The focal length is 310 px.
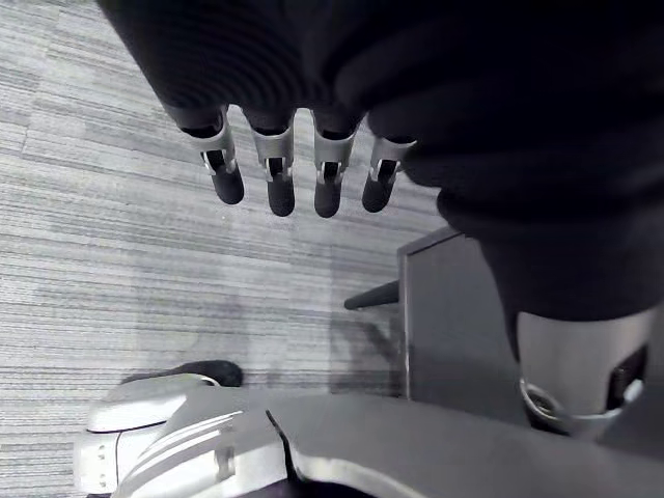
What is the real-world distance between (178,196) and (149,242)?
95 mm

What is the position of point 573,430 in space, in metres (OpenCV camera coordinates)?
(0.073, 0.054, 0.097)

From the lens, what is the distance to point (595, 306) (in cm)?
5.4

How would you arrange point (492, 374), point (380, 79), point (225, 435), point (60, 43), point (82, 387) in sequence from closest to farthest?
1. point (380, 79)
2. point (225, 435)
3. point (492, 374)
4. point (82, 387)
5. point (60, 43)

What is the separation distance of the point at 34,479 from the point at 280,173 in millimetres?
590

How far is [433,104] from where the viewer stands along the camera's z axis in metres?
0.045

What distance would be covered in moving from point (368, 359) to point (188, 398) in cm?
44.3

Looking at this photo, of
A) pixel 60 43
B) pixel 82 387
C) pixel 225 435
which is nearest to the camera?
pixel 225 435

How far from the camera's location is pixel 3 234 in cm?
45.4

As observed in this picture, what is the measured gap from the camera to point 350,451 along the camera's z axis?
0.098 m

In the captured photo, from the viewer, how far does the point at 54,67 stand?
519mm

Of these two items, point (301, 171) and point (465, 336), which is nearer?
point (465, 336)

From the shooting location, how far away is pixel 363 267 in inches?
26.81

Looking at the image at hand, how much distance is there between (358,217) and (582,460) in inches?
24.98

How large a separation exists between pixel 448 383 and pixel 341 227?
41.3cm

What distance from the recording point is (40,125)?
497mm

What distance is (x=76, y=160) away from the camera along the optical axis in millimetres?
508

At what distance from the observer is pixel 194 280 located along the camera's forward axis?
1.784 ft

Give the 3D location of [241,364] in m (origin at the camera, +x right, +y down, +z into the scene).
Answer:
(-0.174, 0.187, 0.548)

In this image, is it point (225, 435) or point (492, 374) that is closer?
point (225, 435)

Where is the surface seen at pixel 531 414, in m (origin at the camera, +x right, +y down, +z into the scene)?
(0.065, 0.053, 0.105)

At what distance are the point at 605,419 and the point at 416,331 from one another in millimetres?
306
